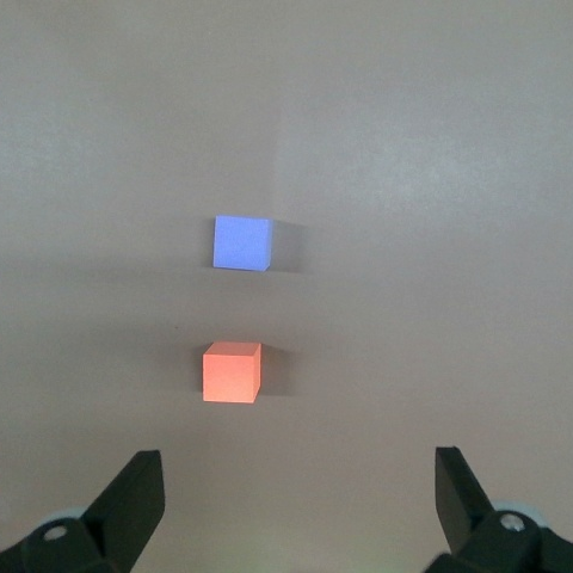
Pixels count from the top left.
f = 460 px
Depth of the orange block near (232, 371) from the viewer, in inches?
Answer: About 22.1 inches.
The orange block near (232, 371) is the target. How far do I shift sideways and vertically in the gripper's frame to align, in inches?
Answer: 4.1 inches left; 3.4 inches down.
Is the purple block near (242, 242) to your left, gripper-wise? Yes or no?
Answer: Yes.
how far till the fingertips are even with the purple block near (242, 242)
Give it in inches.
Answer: About 14.8 inches.
